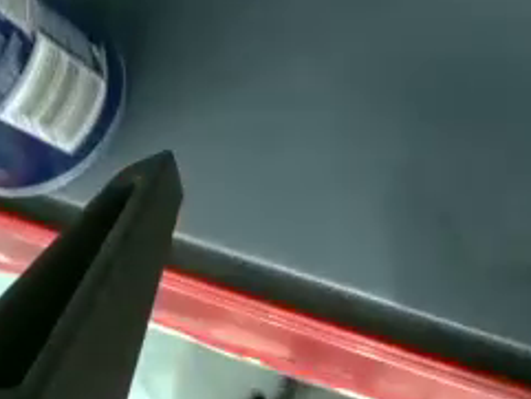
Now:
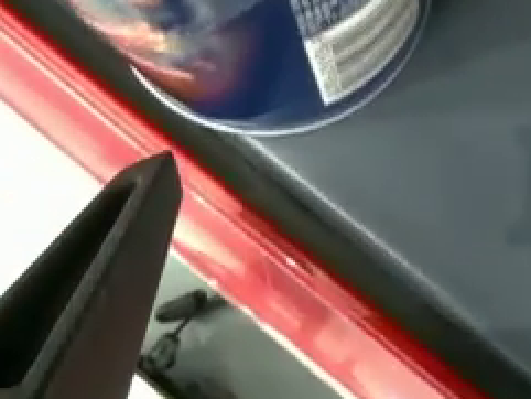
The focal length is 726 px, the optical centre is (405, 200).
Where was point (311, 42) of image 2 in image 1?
[3, 115]
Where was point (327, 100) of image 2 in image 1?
[66, 148]
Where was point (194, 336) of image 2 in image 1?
out of view
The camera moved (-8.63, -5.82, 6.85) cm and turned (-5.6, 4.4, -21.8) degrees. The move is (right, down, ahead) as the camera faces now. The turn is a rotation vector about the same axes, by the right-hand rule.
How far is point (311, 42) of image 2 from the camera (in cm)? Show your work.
In image 1: (3, 115)
Lens distortion: small
With the camera's turn undone = (3, 115) rotated by (5.6, -4.4, 21.8) degrees = (-4, -128)
Disparity in x = -4 - 311 = -315 px
Pixels from centre = -4 - 405 = -409 px
Depth = (focal length * move right - pixels from centre * move ahead) / disparity = (726 * (-8.63) - (-409) * 6.85) / (-315) = (-6265.38 - (-2801.65)) / (-315) = -3463.73 / (-315) = 11.0 cm
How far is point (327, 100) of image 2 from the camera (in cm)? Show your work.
In image 1: (66, 148)
Lens distortion: small
With the camera's turn undone = (66, 148) rotated by (5.6, -4.4, 21.8) degrees = (49, -67)
Disparity in x = 49 - 327 = -278 px
Pixels from centre = 49 - 405 = -356 px
Depth = (focal length * move right - pixels from centre * move ahead) / disparity = (726 * (-8.63) - (-356) * 6.85) / (-278) = (-6265.38 - (-2438.6)) / (-278) = -3826.78 / (-278) = 13.8 cm
